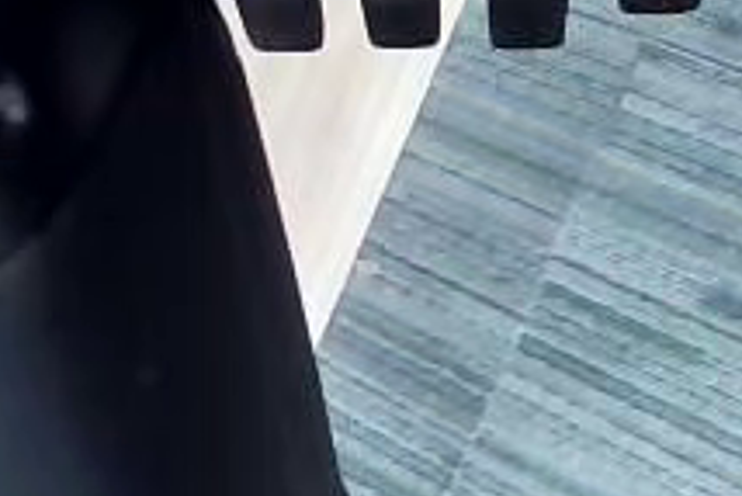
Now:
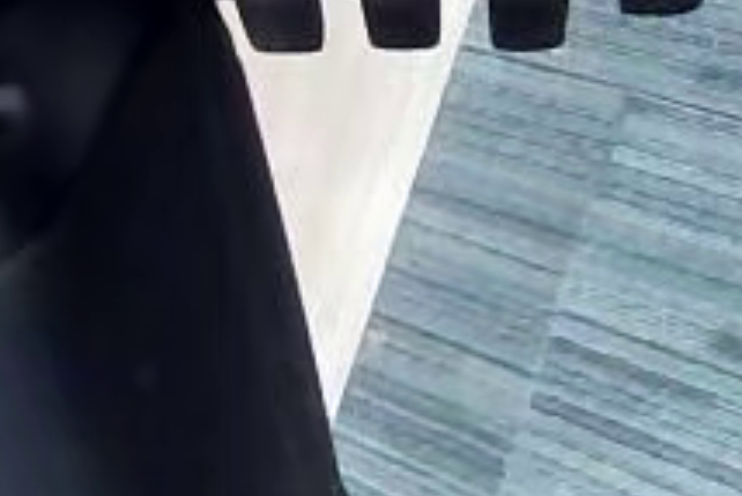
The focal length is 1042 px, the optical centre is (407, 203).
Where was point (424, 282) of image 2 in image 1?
[420, 216]
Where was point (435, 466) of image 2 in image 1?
[415, 400]
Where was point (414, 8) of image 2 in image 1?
on the gripper
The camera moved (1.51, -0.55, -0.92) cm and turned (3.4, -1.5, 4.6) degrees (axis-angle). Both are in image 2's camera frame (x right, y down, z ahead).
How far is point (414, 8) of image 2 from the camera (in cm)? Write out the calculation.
In image 1: it moves with the camera, so can't triangulate
Depth: about 12.2 cm
